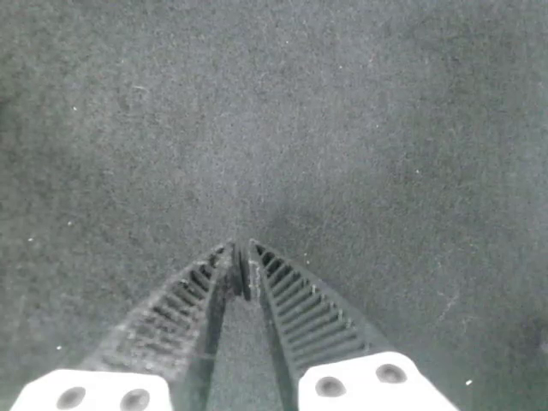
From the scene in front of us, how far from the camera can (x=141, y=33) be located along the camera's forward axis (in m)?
0.149

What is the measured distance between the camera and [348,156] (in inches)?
5.93

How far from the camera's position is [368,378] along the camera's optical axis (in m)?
0.073

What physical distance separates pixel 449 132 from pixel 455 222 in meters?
0.035

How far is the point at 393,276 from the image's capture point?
0.490 ft

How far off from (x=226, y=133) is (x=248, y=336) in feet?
0.251

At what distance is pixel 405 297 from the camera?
5.88 inches

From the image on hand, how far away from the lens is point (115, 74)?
0.147 metres

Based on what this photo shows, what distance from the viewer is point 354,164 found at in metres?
0.151

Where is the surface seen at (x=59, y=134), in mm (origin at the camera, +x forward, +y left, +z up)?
(145, 78, 24)

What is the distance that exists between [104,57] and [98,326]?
0.328 ft

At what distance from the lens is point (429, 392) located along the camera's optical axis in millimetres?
71

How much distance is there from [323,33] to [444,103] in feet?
0.180

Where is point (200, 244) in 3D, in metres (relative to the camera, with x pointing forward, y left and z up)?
(0.146, 0.026, -0.017)

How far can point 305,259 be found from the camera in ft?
0.485

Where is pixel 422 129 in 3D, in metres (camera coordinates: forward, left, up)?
(0.153, -0.060, 0.027)

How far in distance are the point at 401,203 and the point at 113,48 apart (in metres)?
0.125

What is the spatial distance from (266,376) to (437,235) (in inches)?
3.30
